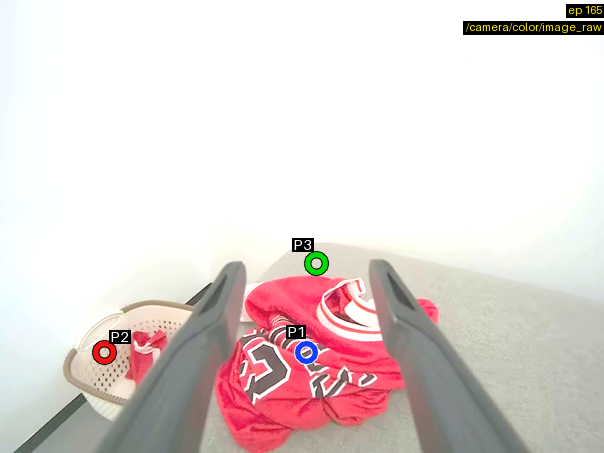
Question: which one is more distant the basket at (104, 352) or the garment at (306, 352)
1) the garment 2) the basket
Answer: 2)

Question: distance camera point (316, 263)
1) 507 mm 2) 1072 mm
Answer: 1)

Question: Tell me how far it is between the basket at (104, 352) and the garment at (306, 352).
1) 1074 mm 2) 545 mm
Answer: 2)

